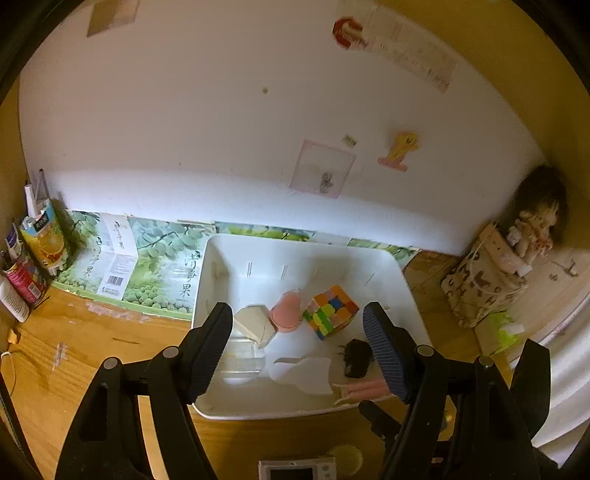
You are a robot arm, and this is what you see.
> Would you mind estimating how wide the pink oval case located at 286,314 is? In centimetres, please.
4.6 centimetres
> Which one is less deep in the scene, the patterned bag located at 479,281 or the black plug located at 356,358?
The black plug
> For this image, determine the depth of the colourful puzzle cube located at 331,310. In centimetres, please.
30.5 centimetres
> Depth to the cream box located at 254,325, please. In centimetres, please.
29.5 centimetres
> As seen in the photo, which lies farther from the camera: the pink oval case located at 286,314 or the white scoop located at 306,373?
The pink oval case
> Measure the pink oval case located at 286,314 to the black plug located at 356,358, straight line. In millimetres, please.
124 millimetres
